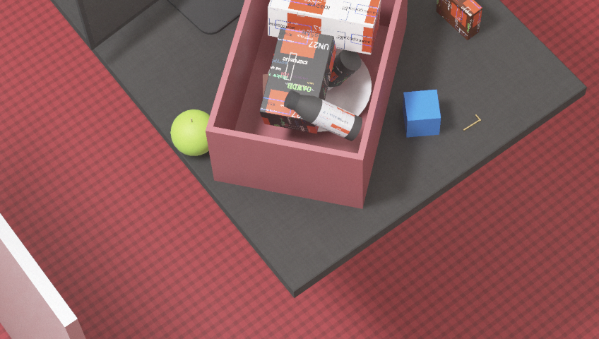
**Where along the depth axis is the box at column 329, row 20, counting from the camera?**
Around 2.50 m

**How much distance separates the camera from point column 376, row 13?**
Around 2.50 m

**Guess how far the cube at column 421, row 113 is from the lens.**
Around 2.53 m

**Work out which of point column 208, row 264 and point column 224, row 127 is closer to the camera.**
Point column 224, row 127

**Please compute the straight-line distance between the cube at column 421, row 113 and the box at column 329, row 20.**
Around 0.22 m

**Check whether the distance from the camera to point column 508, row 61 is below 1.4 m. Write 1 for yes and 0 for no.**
0

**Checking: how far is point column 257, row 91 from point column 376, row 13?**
Around 0.27 m

